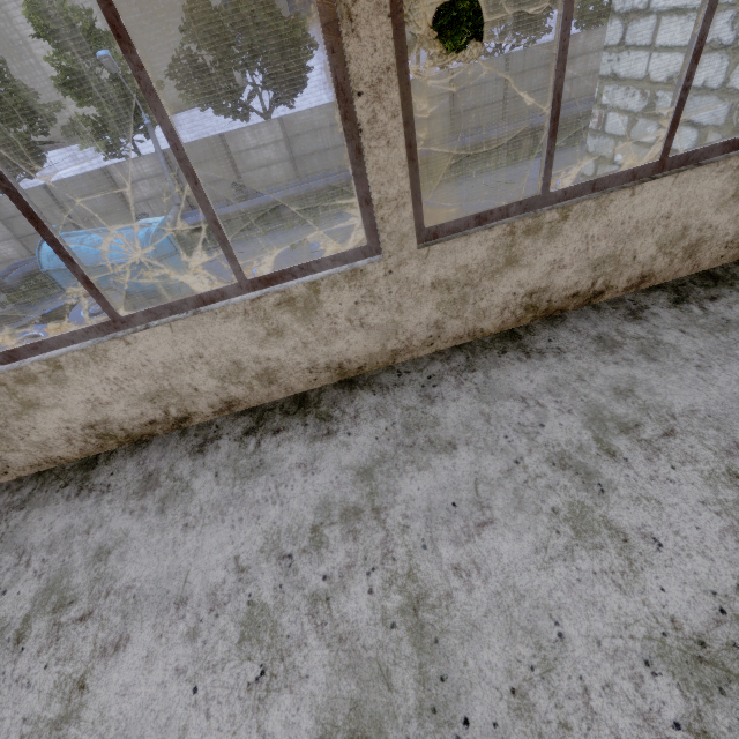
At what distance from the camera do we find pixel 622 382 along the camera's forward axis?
2148mm

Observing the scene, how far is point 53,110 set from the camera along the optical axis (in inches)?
776

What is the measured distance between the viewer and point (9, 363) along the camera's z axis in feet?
6.70

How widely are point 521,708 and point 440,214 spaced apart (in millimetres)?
16161

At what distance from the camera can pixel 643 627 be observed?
1.37 metres

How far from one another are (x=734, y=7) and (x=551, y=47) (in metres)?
21.3

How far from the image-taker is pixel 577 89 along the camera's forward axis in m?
20.0

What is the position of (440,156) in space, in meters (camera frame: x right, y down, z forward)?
(3.42, -10.27, 17.81)

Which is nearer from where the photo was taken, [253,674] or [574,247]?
[253,674]

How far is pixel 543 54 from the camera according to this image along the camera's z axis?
60.6ft

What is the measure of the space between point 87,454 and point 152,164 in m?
20.6

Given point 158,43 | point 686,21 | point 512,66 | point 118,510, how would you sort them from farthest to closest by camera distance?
point 158,43, point 512,66, point 686,21, point 118,510

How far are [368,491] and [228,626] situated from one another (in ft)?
2.83

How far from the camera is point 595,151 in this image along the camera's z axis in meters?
4.50

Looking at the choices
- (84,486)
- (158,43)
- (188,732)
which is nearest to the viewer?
(188,732)

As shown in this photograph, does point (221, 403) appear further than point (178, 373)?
Yes

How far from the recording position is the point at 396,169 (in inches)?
70.8

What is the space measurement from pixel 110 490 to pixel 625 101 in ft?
19.2

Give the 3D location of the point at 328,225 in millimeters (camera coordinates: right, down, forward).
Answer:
(-1862, -6529, 16781)

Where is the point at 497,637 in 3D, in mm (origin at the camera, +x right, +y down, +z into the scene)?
(495, 1042, 1434)

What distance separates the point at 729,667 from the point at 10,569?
332 cm

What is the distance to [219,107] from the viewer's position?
20.9m

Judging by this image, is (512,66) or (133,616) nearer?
(133,616)
